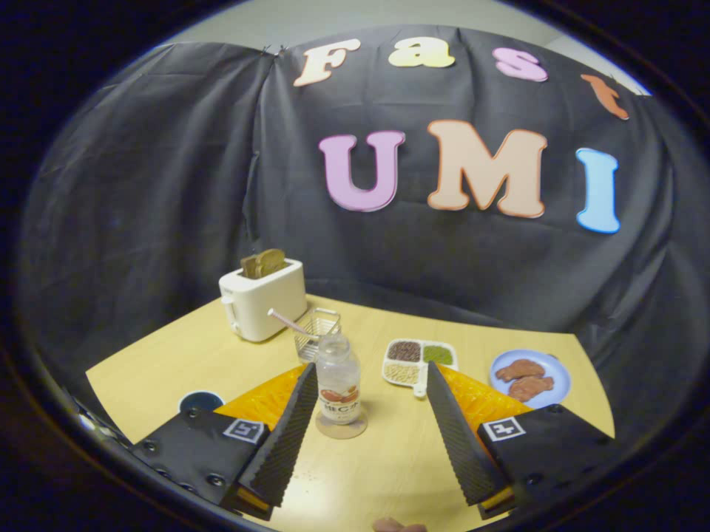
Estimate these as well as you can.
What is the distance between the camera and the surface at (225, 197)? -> Approx. 90.9 cm.
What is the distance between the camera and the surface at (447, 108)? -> Approx. 53.2 cm.
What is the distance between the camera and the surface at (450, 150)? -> Approx. 57.3 cm.
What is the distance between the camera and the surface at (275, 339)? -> Approx. 54.6 cm.
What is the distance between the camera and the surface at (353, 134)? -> Approx. 70.2 cm.
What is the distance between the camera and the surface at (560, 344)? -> Approx. 42.1 cm.
